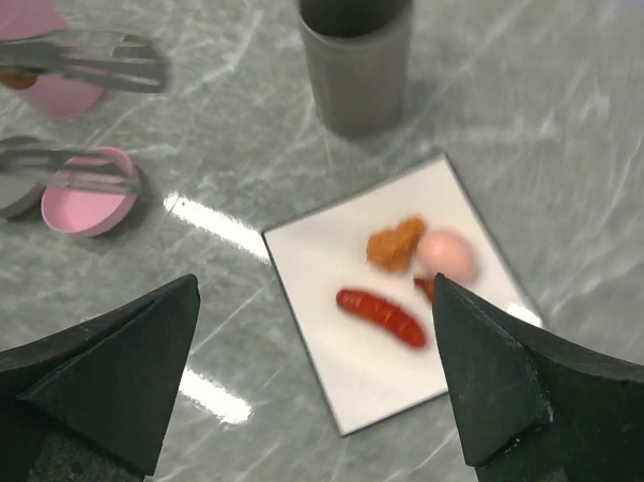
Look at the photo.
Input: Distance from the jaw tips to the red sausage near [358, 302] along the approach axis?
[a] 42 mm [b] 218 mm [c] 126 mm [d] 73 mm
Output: [c]
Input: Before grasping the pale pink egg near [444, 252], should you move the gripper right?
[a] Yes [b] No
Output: [a]
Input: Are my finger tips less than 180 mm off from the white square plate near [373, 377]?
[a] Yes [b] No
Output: [b]
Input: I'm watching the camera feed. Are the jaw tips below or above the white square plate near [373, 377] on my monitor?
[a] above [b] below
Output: [a]
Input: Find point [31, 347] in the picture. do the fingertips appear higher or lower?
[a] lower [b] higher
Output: [b]
